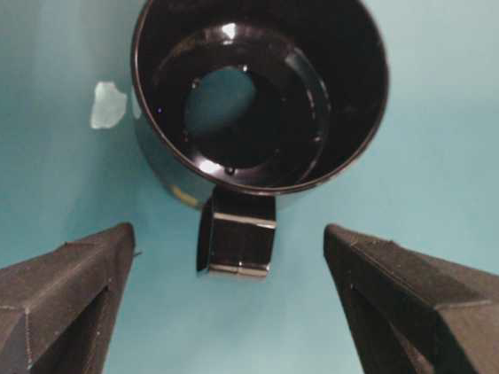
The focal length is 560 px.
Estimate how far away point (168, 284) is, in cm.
20.0
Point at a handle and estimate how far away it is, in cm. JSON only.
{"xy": [237, 239], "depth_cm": 15.0}
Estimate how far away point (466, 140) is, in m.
0.231
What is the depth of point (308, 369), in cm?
20.3
